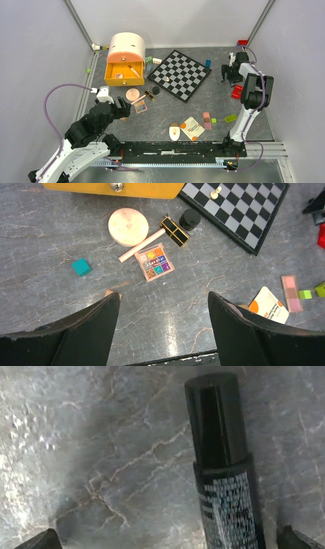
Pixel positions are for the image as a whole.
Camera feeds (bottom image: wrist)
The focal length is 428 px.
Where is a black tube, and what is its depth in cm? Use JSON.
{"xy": [230, 539], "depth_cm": 13.3}
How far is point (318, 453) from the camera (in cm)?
14.0
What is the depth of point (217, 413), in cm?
11.8
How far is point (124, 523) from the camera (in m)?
0.152
